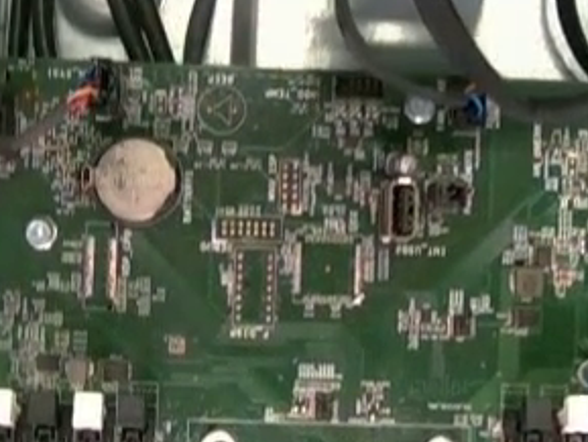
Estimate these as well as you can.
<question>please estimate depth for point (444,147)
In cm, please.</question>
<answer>Roughly 21 centimeters.</answer>
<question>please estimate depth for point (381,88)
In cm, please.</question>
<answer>Roughly 20 centimeters.</answer>
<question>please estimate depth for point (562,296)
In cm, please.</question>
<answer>Roughly 21 centimeters.</answer>
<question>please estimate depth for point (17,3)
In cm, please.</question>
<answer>Roughly 22 centimeters.</answer>
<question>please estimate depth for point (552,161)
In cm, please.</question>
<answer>Roughly 21 centimeters.</answer>
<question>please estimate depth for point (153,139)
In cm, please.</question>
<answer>Roughly 20 centimeters.</answer>
